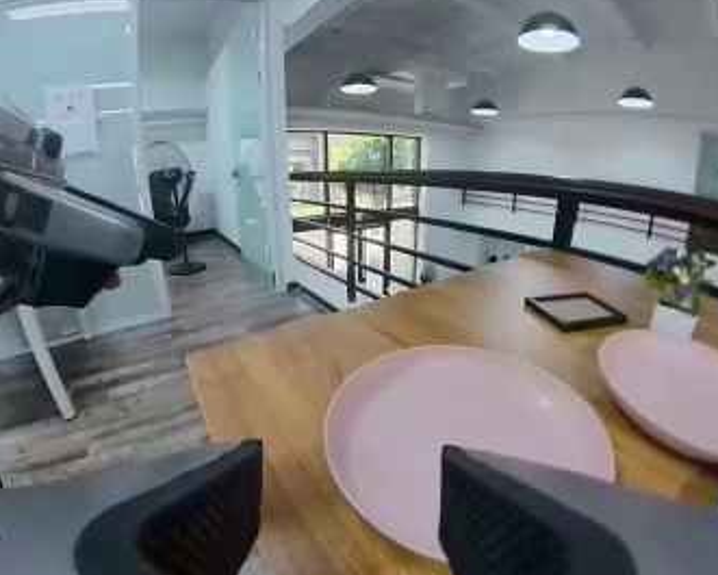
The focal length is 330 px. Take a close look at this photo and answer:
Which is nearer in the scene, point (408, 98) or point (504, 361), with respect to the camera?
point (504, 361)

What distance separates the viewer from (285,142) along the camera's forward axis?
2.405 metres

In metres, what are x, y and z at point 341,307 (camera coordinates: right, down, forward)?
(-0.123, 0.139, 2.321)

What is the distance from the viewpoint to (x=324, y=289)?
8.611 ft

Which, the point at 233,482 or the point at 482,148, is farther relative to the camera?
the point at 482,148

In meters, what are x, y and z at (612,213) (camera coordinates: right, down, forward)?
(4.236, -1.239, 4.653)

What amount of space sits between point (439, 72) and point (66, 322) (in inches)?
242.59

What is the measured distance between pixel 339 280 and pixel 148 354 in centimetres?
145.3

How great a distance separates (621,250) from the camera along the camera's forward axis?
417.5 centimetres

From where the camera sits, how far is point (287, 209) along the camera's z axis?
259.6 cm

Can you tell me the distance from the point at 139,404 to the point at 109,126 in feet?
5.772

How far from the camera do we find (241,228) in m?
3.392

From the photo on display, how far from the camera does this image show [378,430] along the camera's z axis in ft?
0.948

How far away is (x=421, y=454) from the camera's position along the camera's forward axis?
10.52 inches

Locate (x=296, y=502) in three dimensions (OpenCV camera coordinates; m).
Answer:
(-0.049, 0.171, 0.229)

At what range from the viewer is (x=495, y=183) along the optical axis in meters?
1.157

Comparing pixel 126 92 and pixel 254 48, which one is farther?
pixel 254 48

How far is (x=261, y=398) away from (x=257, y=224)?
9.158 feet

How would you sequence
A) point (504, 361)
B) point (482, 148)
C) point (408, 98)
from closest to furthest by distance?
point (504, 361) < point (408, 98) < point (482, 148)

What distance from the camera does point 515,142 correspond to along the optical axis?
5.582m

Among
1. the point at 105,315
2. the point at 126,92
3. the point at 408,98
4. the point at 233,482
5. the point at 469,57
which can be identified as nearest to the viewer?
the point at 233,482

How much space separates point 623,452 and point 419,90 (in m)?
5.988

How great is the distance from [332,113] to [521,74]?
3.461 m
